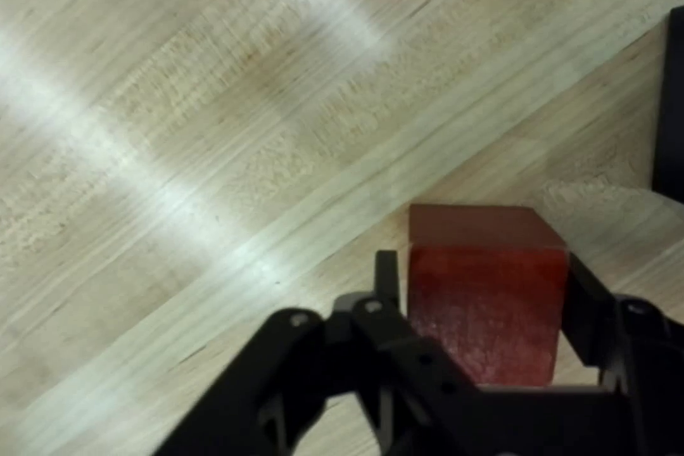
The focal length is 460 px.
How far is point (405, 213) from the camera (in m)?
0.195
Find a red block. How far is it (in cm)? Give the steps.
Position in the image: (486, 316)
Edge pixels: (407, 292), (564, 297)
Size in pixels = √((564 - 407)² + (297 - 292)²) = 157 px
True size ≈ 5.0 cm
Distance from the camera = focal length × true size / size in pixels = 460 × 5.0 / 157 = 14.6 cm
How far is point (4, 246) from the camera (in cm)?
21.1
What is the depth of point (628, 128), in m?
0.180
